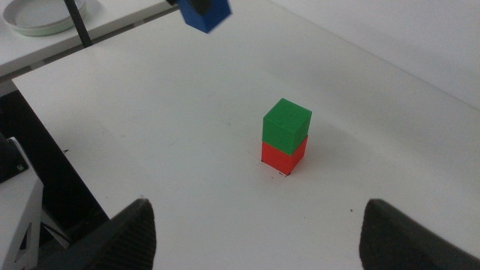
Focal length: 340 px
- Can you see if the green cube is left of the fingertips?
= Nope.
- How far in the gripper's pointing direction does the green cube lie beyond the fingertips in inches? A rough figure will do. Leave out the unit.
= 13
